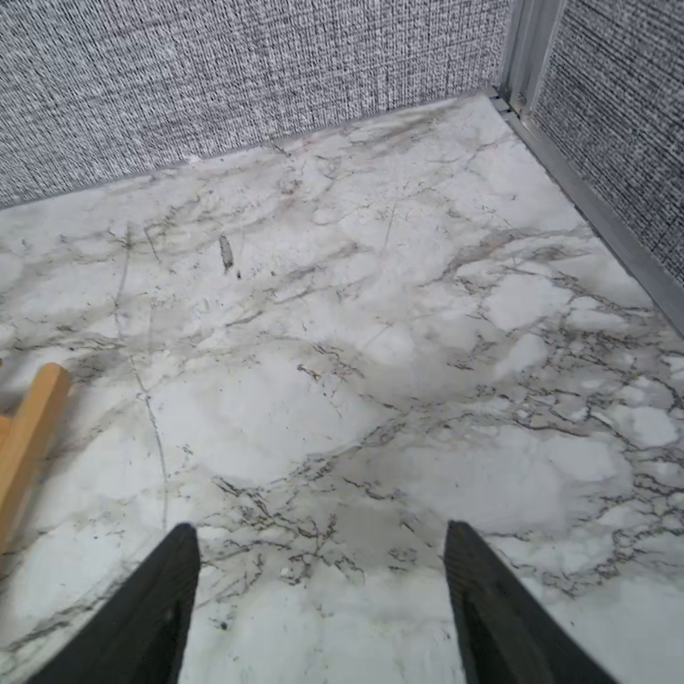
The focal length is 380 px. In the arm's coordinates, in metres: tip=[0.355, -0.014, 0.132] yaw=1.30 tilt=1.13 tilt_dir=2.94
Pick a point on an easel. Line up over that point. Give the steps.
Easel: at (8, 438)
Where the gripper would land: (361, 600)
Gap right in the image ≈ -0.211 m
Gap up in the image ≈ 0.077 m
Image right, in the arm's axes = (cos(yaw), sin(yaw)) = (cos(1.30), sin(1.30)) = (0.267, 0.964)
Image up, in the arm's axes = (-sin(yaw), cos(yaw)) = (-0.964, 0.267)
Move = gap right × image right + gap up × image up = -0.211 × (0.267, 0.964) + 0.077 × (-0.964, 0.267) = (-0.131, -0.183) m
Goal = tip + move = (0.355, -0.014) + (-0.131, -0.183) = (0.224, -0.197) m
Length of the move = √((-0.131)² + (-0.183)²) = 0.225 m
Lined up before moving (within 0.02 m)? 0.225 ≥ 0.02, so no
